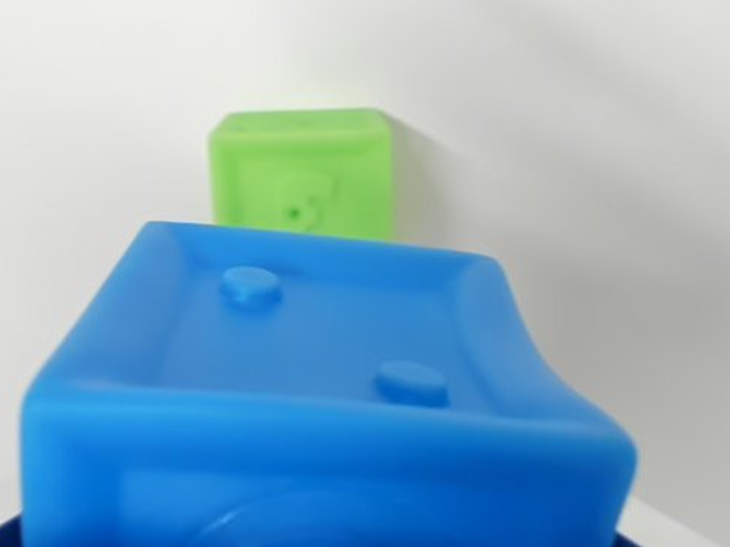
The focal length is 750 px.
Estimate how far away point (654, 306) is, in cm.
29.1
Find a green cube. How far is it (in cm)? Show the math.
Pixel: (295, 171)
Edges: (211, 173), (390, 173)
Size in pixels = 390 - 211 = 179 px
Actual size: about 5.3 cm
Depth = focal length * actual size / size in pixels = 750 * 5.3 / 179 = 22.2 cm
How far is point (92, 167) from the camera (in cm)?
27.2
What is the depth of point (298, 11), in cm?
25.9
